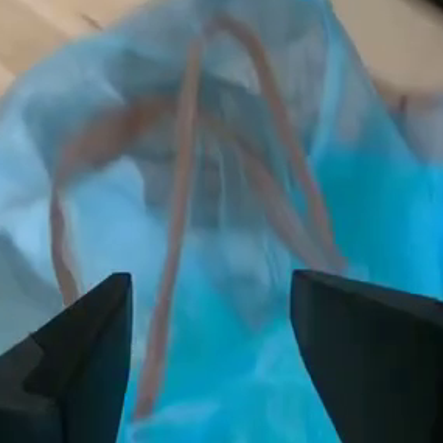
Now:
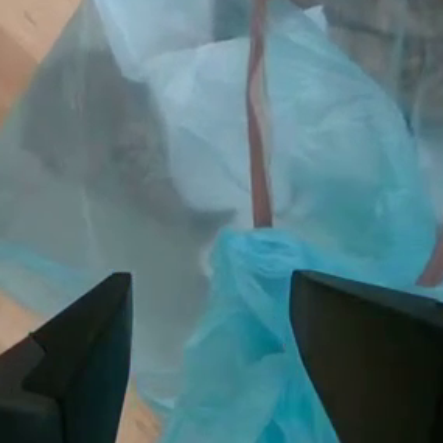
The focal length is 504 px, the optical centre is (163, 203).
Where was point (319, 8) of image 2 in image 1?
[125, 158]
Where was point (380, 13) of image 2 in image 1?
[174, 153]
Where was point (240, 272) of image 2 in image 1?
hidden
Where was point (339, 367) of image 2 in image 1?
on the gripper
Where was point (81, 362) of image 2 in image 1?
on the gripper
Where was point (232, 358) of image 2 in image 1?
out of view
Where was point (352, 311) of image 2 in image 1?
on the gripper
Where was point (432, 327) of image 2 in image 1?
on the gripper
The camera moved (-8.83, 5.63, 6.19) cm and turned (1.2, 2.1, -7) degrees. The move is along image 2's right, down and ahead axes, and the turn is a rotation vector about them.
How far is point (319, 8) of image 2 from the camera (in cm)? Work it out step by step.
In image 1: (125, 158)
Lens distortion: small
Corrected for the turn = (125, 158) rotated by (-1.2, -2.1, 7) degrees = (112, 163)
Parallax in x = 112 − 319 = -207 px
Pixels from centre = 112 − 163 = -51 px
Depth = (focal length × move right − pixels from centre × move ahead) ÷ parallax = (504 × (-8.83) − (-51) × 6.19) ÷ (-207) = (-4450.32 − (-315.69)) ÷ (-207) = -4134.63 ÷ (-207) = 20.0 cm
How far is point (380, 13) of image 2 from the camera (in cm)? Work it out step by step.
In image 1: (174, 153)
Lens distortion: small
Corrected for the turn = (174, 153) rotated by (-1.2, -2.1, 7) degrees = (161, 164)
Parallax in x = 161 − 380 = -219 px
Pixels from centre = 161 − 163 = -2 px
Depth = (focal length × move right − pixels from centre × move ahead) ÷ parallax = (504 × (-8.83) − (-2) × 6.19) ÷ (-219) = (-4450.32 − (-12.38)) ÷ (-219) = -4437.94 ÷ (-219) = 20.3 cm
